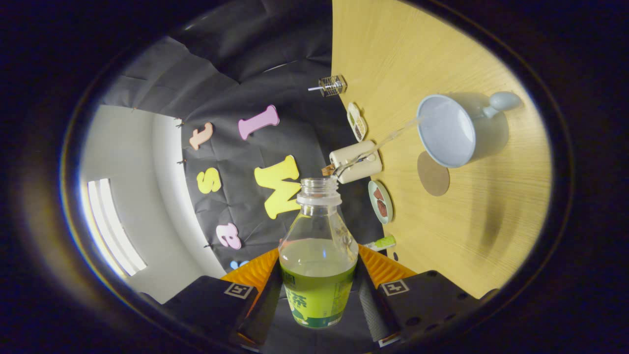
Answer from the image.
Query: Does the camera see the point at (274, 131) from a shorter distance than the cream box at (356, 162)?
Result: Nope
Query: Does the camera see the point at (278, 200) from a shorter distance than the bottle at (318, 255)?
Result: Nope
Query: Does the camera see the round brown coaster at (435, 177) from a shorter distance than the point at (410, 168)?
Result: Yep
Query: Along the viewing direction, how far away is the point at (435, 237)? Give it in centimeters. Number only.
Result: 31.1
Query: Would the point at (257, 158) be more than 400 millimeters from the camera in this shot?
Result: Yep
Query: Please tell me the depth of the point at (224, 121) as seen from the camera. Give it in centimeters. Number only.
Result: 91.2
